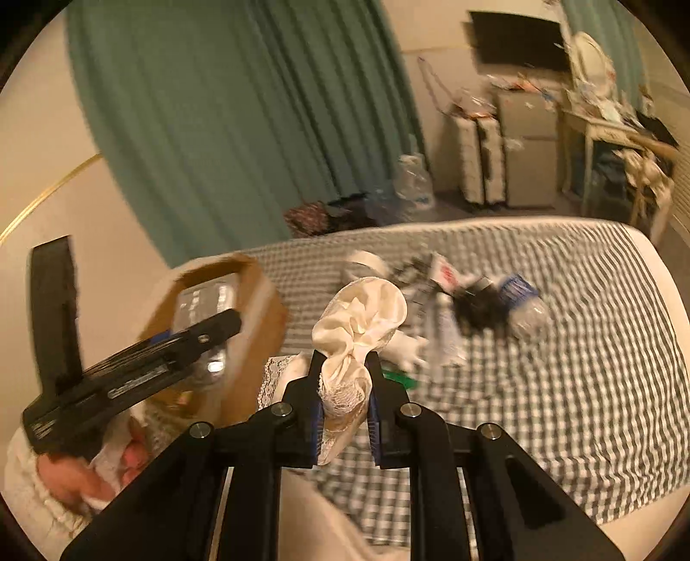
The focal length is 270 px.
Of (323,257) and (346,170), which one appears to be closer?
(323,257)

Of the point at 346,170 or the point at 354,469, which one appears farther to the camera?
the point at 346,170

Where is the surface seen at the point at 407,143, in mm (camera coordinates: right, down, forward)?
(480, -1103, 1780)

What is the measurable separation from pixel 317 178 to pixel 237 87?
1.039 m

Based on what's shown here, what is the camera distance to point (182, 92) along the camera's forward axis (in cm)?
81.3

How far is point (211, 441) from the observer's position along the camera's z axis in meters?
0.061

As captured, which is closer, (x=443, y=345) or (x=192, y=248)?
(x=443, y=345)

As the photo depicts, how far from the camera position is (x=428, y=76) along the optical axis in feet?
4.375

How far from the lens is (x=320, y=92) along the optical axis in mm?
1644

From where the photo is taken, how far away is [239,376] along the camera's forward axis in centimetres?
32.4

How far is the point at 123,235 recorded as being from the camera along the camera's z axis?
25.90 inches

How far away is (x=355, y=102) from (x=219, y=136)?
1.111m

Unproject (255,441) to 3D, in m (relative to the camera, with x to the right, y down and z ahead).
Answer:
(-0.025, 0.043, 0.064)

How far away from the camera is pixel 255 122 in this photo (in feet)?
4.487

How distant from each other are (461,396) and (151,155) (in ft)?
4.054

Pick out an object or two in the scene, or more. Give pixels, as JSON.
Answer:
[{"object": "scrunchie", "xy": [357, 327]}]

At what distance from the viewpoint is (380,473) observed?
10.17 inches

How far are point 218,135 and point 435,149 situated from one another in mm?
1487
